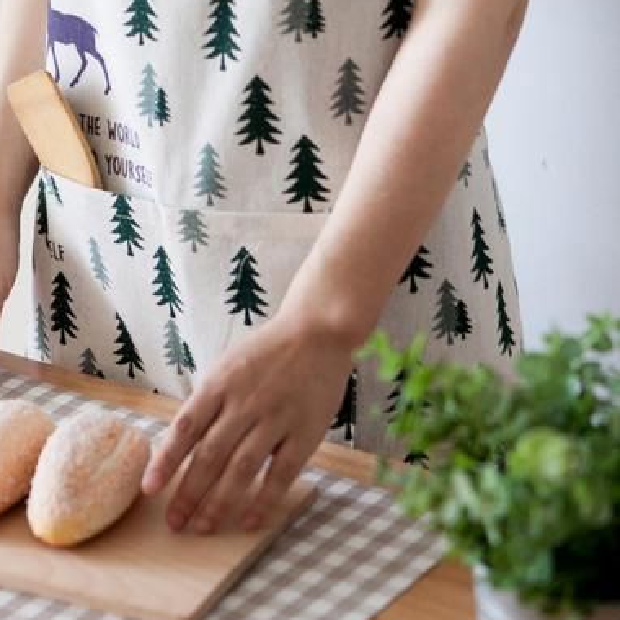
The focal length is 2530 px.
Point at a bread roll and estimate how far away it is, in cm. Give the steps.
Pixel: (85, 477)
Opposite edges: (43, 540), (124, 421)
Apparent span = √((124 − 43)² + (540 − 421)²) = 144 px
Real span ≈ 10.6 cm
Depth = focal length × real span ÷ apparent span = 2530 × 10.6 ÷ 144 = 186.2 cm
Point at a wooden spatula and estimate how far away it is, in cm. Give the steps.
Pixel: (53, 128)
Opposite edges: (20, 79), (90, 186)
Apparent span = √((90 − 20)² + (186 − 79)²) = 128 px
Real span ≈ 11.4 cm
Depth = focal length × real span ÷ apparent span = 2530 × 11.4 ÷ 128 = 225.3 cm
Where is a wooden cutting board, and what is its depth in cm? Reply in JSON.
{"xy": [28, 565], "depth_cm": 182.4}
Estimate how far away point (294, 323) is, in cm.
192.8
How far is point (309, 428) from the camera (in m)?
1.91
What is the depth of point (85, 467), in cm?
185.1
